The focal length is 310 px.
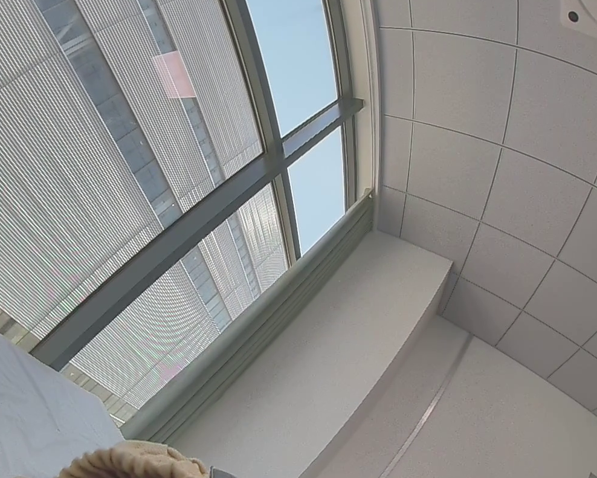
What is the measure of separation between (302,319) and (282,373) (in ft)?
1.550

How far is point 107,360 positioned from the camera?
127.4cm

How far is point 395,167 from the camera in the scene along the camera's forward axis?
2550mm

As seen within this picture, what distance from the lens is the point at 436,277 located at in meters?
2.647

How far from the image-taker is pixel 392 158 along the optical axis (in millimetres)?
2517

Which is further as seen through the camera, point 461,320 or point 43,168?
point 461,320

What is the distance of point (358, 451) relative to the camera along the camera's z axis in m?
2.294

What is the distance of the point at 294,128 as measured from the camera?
2.086 m

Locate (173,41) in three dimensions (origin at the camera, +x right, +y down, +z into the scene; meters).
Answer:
(-0.468, -0.882, 1.217)

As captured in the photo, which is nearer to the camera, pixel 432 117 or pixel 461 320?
pixel 432 117

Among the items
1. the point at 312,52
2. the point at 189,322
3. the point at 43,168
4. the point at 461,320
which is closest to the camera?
the point at 43,168

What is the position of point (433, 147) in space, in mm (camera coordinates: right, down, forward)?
(952, -648, 2241)

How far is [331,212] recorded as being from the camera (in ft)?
9.088

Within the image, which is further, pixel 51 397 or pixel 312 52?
pixel 312 52

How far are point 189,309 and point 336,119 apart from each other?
5.223 ft

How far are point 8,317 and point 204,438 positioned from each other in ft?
4.765

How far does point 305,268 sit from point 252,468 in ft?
4.587

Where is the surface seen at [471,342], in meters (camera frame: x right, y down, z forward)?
(1.764, 0.917, 2.967)

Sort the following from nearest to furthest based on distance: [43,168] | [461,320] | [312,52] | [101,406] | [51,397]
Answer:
1. [51,397]
2. [43,168]
3. [101,406]
4. [312,52]
5. [461,320]

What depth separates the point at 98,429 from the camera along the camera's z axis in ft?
2.783

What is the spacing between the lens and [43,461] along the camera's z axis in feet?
1.333

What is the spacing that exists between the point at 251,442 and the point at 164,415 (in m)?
0.607

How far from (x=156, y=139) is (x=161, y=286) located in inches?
27.93
